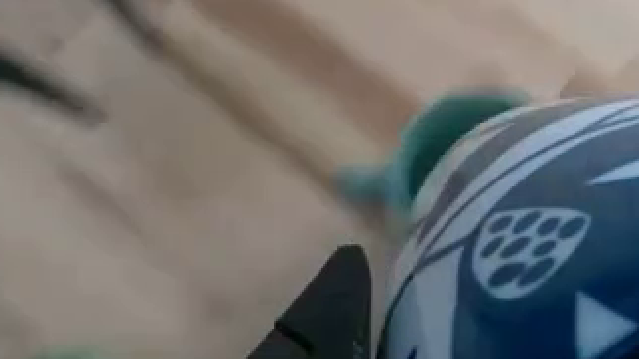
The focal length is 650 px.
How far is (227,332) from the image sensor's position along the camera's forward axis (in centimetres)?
39.9

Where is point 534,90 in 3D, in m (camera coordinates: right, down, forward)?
(0.138, -0.057, 0.408)

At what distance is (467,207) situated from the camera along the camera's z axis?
0.299 ft

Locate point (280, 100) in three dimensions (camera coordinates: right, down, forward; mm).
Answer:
(-25, -53, 428)

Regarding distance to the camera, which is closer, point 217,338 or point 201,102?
point 217,338

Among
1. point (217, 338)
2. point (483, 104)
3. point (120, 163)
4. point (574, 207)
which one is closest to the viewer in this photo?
point (574, 207)

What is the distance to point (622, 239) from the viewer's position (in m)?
0.064

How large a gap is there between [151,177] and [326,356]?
14.86 inches

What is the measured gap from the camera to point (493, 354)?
6.2cm

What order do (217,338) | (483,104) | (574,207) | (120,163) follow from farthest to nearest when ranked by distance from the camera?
(120,163), (217,338), (483,104), (574,207)

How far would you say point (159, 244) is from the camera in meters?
0.417

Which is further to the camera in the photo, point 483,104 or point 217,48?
point 217,48

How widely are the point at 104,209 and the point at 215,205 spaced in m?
0.075

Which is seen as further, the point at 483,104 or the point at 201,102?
the point at 201,102

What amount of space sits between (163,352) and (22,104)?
20.1 cm

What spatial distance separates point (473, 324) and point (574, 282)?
0.011 meters

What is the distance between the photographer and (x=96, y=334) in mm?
409

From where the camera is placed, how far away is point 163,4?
0.455m

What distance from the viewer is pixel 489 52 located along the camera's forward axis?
41.7 centimetres

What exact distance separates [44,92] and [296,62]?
0.575 feet

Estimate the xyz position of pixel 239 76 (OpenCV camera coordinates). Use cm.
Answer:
(-5.4, -7.0, 43.6)

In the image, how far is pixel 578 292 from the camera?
0.199 feet
